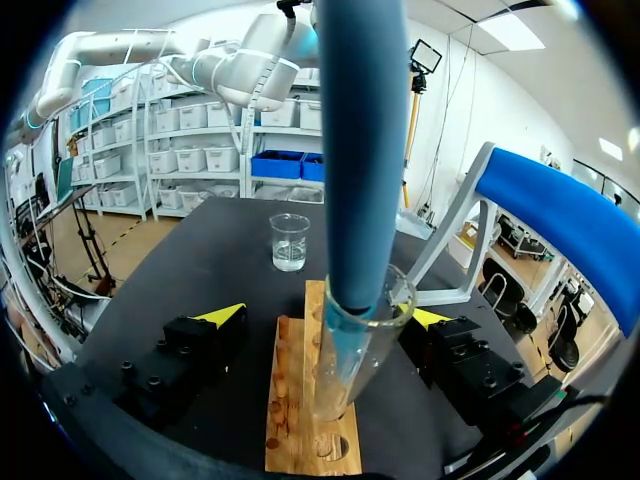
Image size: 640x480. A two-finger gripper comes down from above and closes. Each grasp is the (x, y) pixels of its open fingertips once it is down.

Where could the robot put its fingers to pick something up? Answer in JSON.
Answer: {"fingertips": [[263, 236], [314, 238]]}

